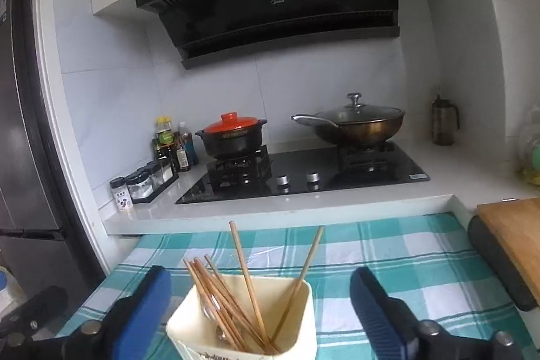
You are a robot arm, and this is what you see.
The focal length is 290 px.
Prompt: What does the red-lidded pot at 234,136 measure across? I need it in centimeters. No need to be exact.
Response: 20cm or so.

